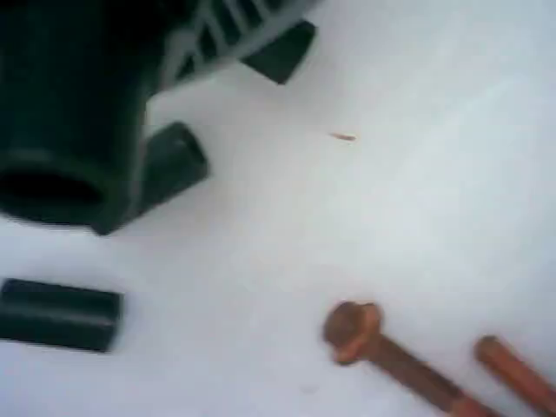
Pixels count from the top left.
> Estimate how far from the lens the spot at pixel <204, 399> is. No need to be exact.
The camera is 21 cm from the spot at pixel <204, 399>.
> What depth would a depth sensor at the camera report for the spot at pixel <233, 391>? No need to be exact.
21 cm or so.
> What's the camera depth reading for the spot at pixel <382, 353>? No need to be exact.
Somewhere near 22 cm.
> What's the camera depth reading for the spot at pixel <454, 355>? No need to be exact.
The spot at pixel <454, 355> sits about 23 cm away.
